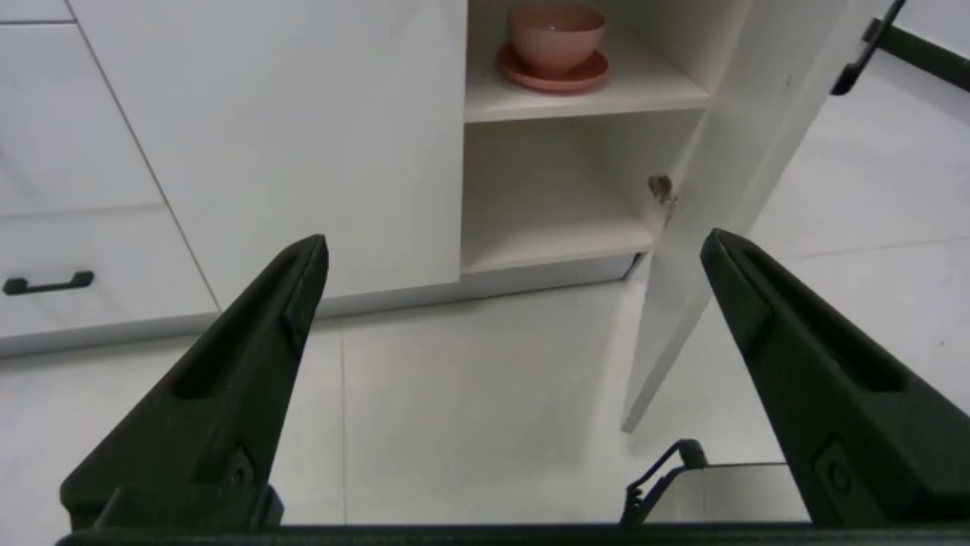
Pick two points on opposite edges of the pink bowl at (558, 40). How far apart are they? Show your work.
True size: about 11.6 cm
Endpoints: (511, 40), (599, 40)
Size in the image = 599 - 511 = 88 px
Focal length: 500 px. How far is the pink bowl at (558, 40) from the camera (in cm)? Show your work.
Depth = focal length * true size / size in the image = 500 * 11.6 / 88 = 65.9 cm
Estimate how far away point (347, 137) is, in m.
0.58
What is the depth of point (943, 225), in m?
1.19
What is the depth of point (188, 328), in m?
0.78
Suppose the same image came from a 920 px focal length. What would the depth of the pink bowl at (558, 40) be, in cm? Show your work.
Depth = focal length * true size / size in the image = 920 * 11.6 / 88 = 121.3 cm
